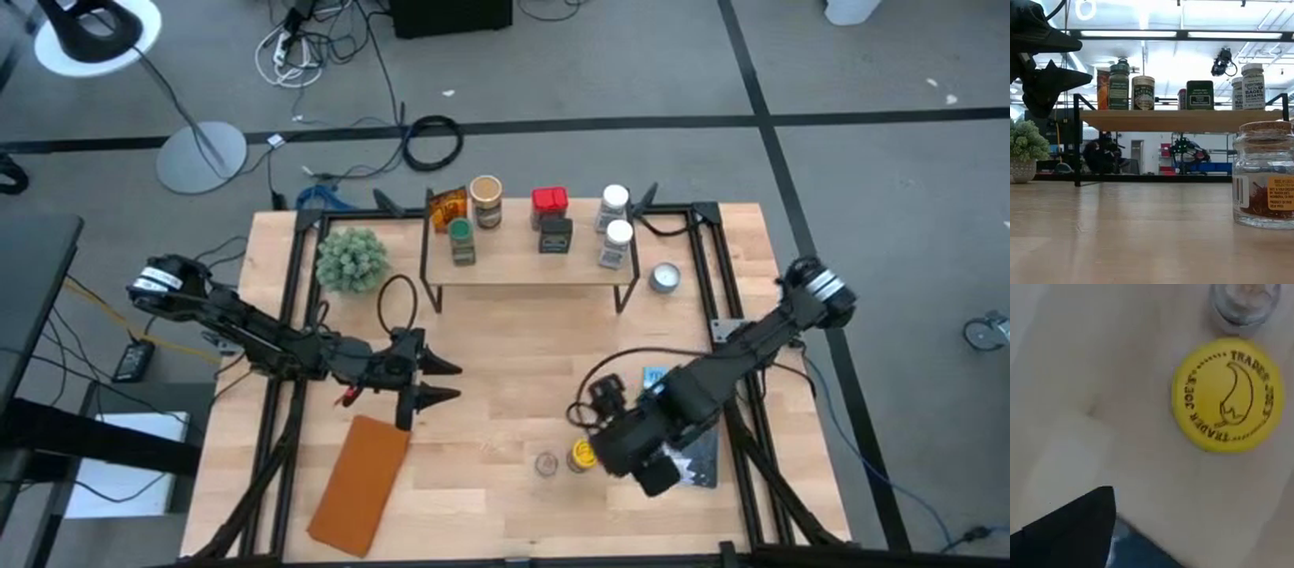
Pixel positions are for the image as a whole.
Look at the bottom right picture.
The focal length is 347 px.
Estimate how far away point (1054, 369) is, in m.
0.249
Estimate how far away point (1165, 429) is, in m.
0.257
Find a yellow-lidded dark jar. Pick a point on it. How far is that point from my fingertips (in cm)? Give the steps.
Where the fingertips would meet: at (1223, 500), depth ≈ 10.9 cm
Yellow-lidded dark jar: at (1227, 394), depth ≈ 14.6 cm
Ahead = object depth - fingertip depth = 14.6 - 10.9 = 3.7 cm
Right of the fingertips ≈ 0.5 cm
Down from the fingertips ≈ -3.8 cm
Distance = √(ahead² + right² + down²) = √(3.7² + 0.5² + (-3.8)²) = 5.3 cm
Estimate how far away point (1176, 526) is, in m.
0.262
